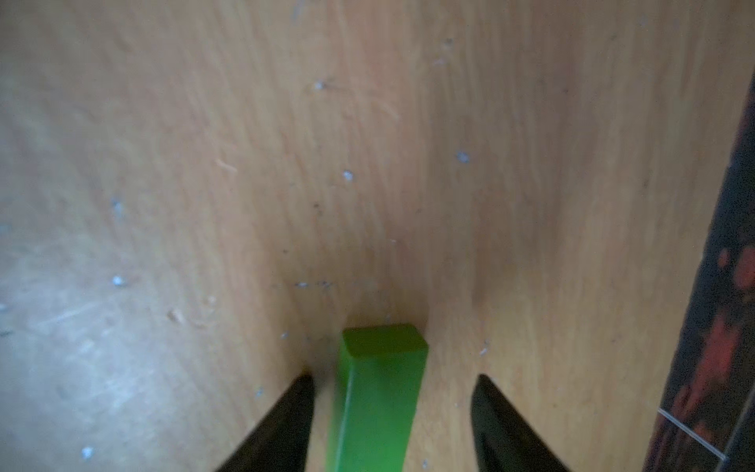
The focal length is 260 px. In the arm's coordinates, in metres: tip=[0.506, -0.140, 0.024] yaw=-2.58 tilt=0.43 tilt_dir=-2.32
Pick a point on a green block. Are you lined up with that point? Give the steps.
Green block: pixel (378, 412)
Where the gripper would land: (386, 388)
Gap right in the picture ≈ -0.006 m
Gap up in the picture ≈ -0.001 m
Picture right, in the arm's axes = (cos(yaw), sin(yaw)) = (cos(-2.58), sin(-2.58)) = (-0.846, -0.533)
Picture up, in the arm's axes = (-sin(yaw), cos(yaw)) = (0.533, -0.846)
Move = gap right × picture right + gap up × picture up = -0.006 × (-0.846, -0.533) + (-0.001) × (0.533, -0.846) = (0.005, 0.004) m
Goal = tip + move = (0.506, -0.140) + (0.005, 0.004) = (0.511, -0.136) m
Distance to move = √(0.005² + 0.004²) = 0.006 m
Lined up (within 0.02 m)? 0.006 < 0.02, so yes
